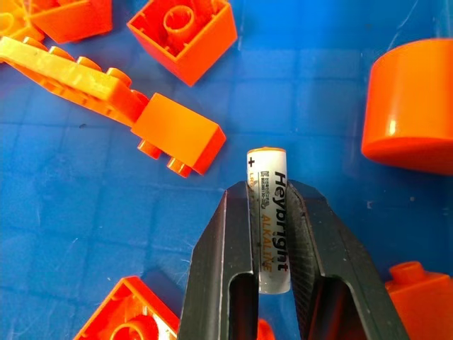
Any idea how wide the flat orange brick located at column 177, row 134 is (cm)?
Approx. 2.1 cm.
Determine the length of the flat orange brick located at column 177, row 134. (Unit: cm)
Approx. 3.7 cm.
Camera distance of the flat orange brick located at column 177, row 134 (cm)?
Approx. 11.7 cm.
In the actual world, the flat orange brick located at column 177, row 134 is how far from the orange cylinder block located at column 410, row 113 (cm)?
Approx. 8.2 cm.
